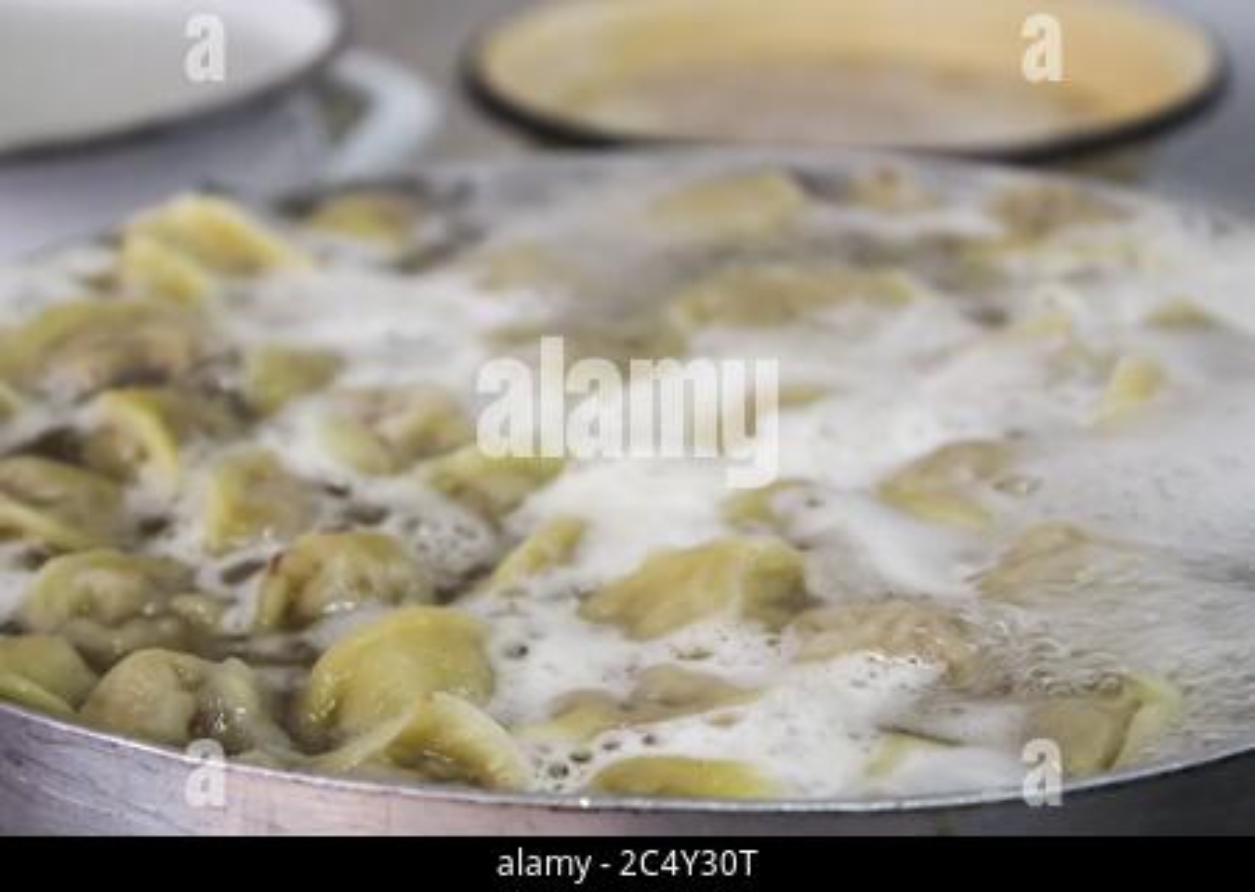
In this image, the depth of the dumpling at (782,294) is roughly 82.0 centimeters.
The length of the dumpling at (782,294) is about 6.5 centimeters.
